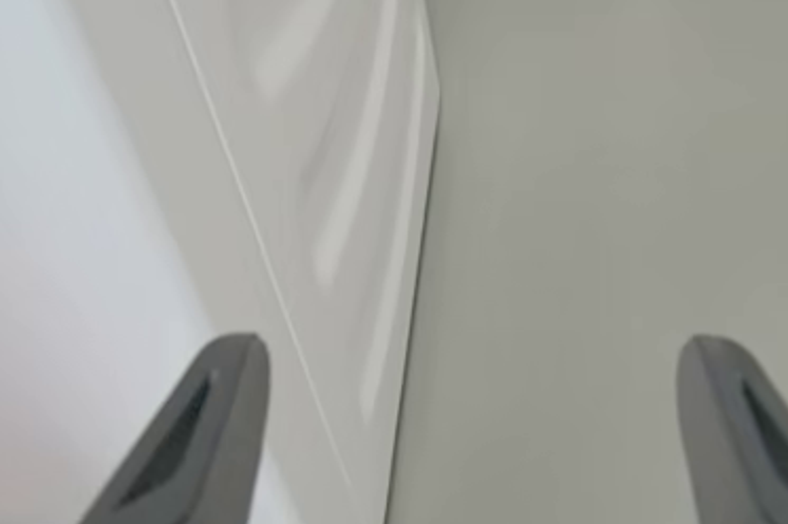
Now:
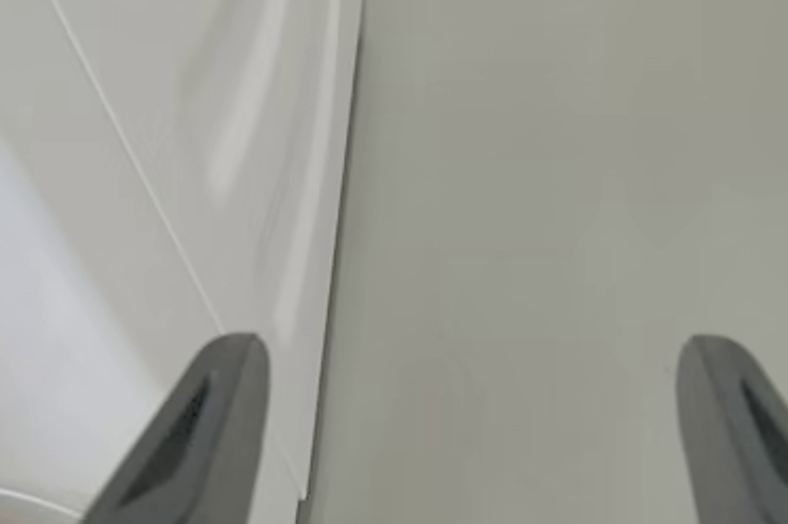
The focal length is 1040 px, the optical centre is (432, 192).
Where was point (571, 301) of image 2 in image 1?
[634, 392]
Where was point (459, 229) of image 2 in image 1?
[527, 317]
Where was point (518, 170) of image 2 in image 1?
[585, 263]
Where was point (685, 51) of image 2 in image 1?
[747, 157]
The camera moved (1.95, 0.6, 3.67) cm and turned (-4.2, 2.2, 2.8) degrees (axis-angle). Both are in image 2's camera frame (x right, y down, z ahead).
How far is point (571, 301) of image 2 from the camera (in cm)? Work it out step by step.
Match in image 1: (634, 392)
Lens distortion: small
Corrected for the turn = (634, 392) rotated by (4.2, -2.2, -2.8) degrees = (598, 304)
Disparity in x = 598 - 571 = 27 px
Pixels from centre = 598 - 432 = 166 px
Depth = (focal length * move right - pixels from centre * move ahead) / disparity = (1040 * 1.95 - 166 * 3.67) / 27 = (2028 - 609.22) / 27 = 1418.78 / 27 = 52.5 cm
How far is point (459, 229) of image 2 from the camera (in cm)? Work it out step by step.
Match in image 1: (527, 317)
Lens distortion: small
Corrected for the turn = (527, 317) rotated by (4.2, -2.2, -2.8) degrees = (490, 236)
Disparity in x = 490 - 459 = 31 px
Pixels from centre = 490 - 432 = 58 px
Depth = (focal length * move right - pixels from centre * move ahead) / disparity = (1040 * 1.95 - 58 * 3.67) / 31 = (2028 - 212.86) / 31 = 1815.14 / 31 = 58.6 cm
